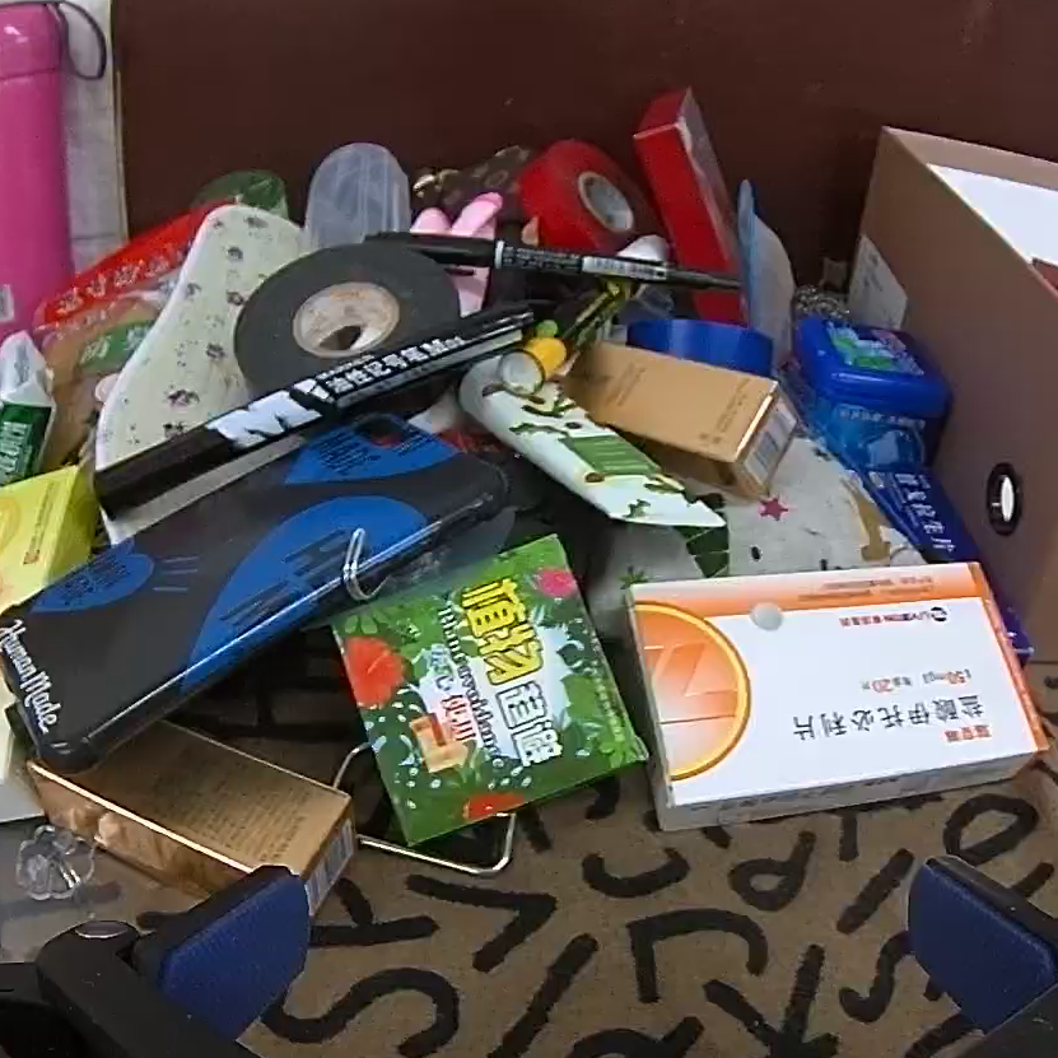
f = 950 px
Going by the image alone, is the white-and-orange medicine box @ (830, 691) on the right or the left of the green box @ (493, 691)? right
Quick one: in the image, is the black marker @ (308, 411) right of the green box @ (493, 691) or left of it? left
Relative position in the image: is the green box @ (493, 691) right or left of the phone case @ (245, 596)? right
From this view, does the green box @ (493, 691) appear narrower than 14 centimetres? yes
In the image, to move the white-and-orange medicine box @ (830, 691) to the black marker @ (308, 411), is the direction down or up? up
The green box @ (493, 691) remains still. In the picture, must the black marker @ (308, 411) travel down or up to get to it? down
